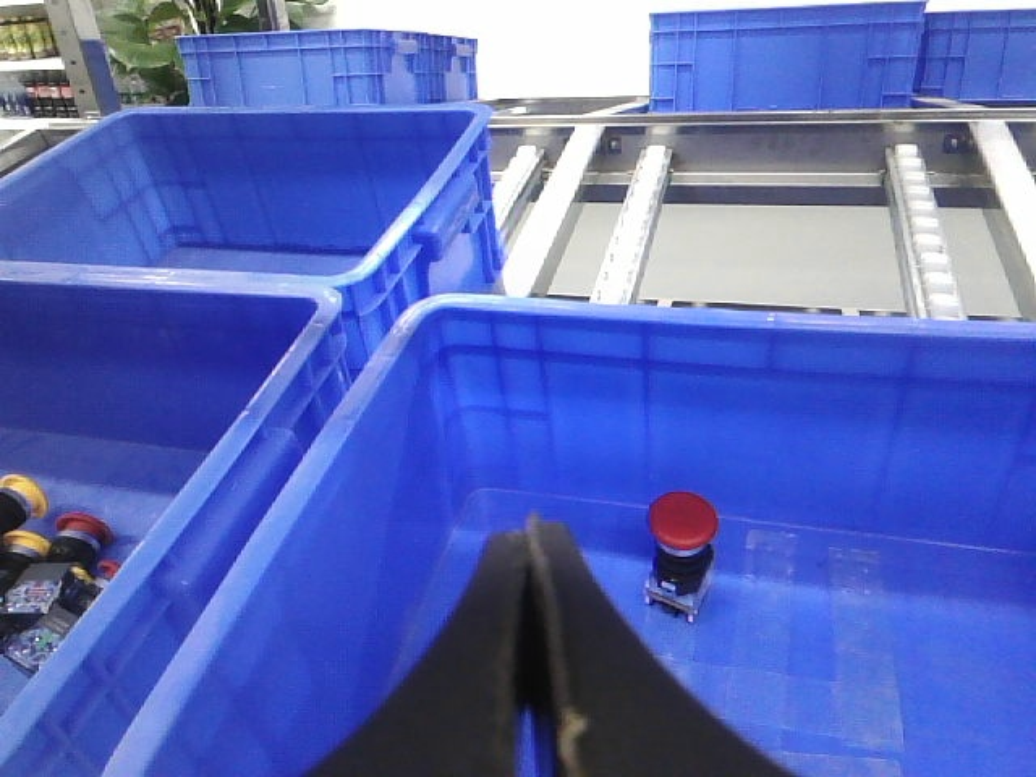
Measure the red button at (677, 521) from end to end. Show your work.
True size ≈ 3.7 cm
Opposite edges: (649, 521), (717, 521)
Size in the image = 717 - 649 = 68 px
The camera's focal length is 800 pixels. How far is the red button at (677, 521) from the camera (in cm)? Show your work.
Depth = focal length · true size / size in the image = 800 · 3.7 / 68 = 43.5 cm
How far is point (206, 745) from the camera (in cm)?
30.5
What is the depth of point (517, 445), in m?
0.542
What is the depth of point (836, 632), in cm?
46.3
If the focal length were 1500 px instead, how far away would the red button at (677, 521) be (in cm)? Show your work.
Depth = focal length · true size / size in the image = 1500 · 3.7 / 68 = 81.6 cm
